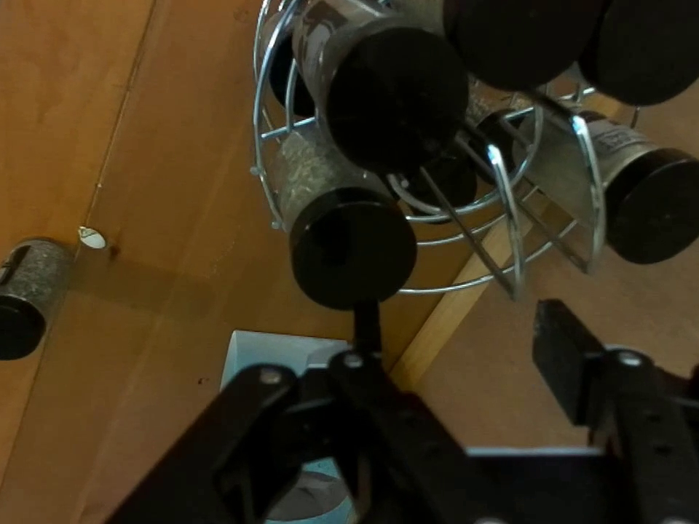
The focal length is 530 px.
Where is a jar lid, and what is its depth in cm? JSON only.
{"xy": [352, 239], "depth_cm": 16.7}
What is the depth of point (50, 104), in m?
0.341
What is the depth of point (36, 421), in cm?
47.6
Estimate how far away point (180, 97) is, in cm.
35.1
